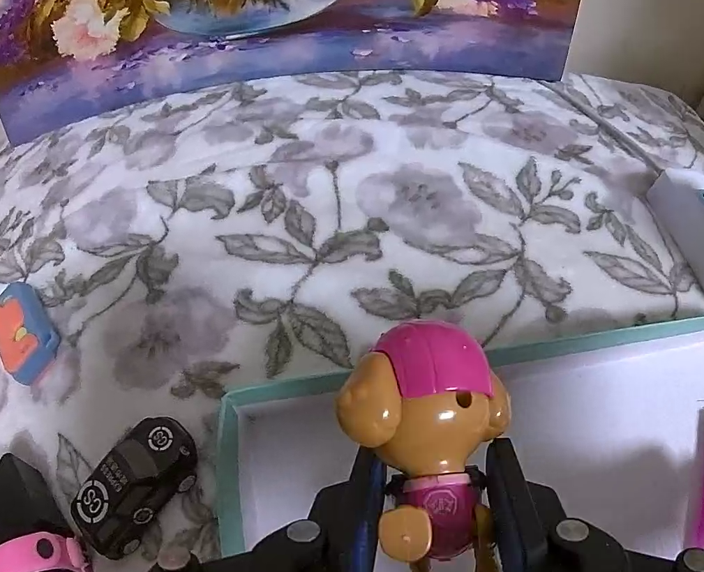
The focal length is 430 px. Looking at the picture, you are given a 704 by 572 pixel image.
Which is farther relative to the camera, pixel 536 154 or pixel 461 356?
pixel 536 154

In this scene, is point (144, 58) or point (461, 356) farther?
point (144, 58)

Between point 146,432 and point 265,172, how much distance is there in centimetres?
17.4

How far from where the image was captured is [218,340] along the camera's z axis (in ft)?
0.682

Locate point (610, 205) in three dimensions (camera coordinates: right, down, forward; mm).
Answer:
(171, -60, 249)

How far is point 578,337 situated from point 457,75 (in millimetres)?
278

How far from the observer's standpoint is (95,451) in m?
0.178

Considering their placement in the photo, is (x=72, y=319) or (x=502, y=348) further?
(x=72, y=319)

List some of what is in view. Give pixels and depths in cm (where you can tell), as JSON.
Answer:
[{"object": "pink watch", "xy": [36, 560]}, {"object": "toy puppy", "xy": [427, 441], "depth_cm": 9.1}, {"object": "flowered cloth", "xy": [364, 197], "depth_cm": 25.6}, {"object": "black toy car", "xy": [137, 487], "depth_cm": 14.7}]

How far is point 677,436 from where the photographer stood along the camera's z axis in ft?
0.523

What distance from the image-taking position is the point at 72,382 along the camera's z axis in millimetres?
199

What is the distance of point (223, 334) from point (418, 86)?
0.255 meters

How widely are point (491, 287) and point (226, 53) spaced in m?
0.305

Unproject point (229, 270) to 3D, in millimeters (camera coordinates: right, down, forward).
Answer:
(-68, -10, 230)

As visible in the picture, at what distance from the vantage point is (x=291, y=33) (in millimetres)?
322

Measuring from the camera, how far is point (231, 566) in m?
0.067

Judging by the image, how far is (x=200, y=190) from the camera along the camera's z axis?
0.858 feet

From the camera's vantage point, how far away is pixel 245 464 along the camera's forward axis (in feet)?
0.539
